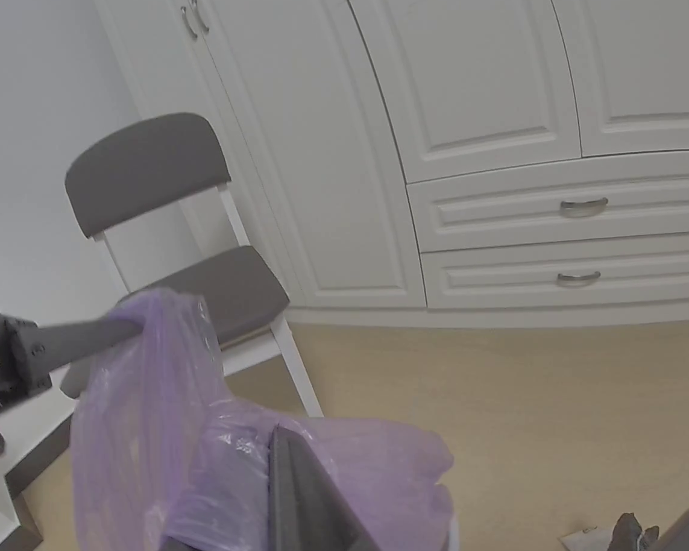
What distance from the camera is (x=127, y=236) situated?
3.145 ft

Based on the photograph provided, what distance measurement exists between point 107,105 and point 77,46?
0.867 feet

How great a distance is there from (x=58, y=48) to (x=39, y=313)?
0.942 meters

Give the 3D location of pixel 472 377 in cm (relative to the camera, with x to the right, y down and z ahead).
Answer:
(32.6, 24.9, 76.3)

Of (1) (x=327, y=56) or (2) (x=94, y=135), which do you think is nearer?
(1) (x=327, y=56)

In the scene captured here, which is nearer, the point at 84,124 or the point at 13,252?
the point at 13,252

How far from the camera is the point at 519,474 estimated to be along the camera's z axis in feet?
1.705

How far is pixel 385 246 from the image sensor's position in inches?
33.88

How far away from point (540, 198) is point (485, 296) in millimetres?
290

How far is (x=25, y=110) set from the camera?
0.576 metres

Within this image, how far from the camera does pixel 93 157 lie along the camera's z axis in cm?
53.0

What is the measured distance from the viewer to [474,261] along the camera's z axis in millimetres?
797

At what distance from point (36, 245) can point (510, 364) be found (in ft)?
4.662

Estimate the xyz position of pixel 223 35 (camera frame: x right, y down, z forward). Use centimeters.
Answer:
(-28.2, -63.7, 65.4)

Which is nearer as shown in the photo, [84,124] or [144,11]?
[144,11]

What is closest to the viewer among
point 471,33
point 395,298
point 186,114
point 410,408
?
point 471,33

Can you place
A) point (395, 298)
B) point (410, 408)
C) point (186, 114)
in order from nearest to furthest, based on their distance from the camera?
point (186, 114), point (410, 408), point (395, 298)

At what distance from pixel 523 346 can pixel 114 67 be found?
1583mm

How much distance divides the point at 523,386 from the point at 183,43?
1265 millimetres

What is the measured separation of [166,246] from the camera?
3.520 ft

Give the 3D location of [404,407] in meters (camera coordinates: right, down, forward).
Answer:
(0.154, 0.312, 0.735)

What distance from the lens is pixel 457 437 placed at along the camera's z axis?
629 mm

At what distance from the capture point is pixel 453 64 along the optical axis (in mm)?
577
